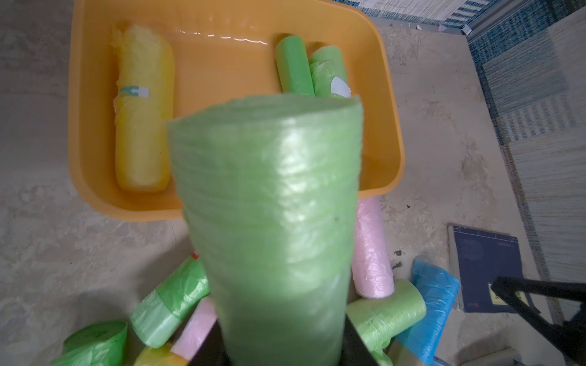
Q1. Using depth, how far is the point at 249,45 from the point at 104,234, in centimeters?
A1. 27.6 centimeters

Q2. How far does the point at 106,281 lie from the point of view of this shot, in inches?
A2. 8.1 inches

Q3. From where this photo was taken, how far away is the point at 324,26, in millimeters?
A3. 294 millimeters

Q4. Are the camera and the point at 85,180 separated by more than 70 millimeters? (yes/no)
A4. yes

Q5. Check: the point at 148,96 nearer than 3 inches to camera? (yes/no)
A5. no

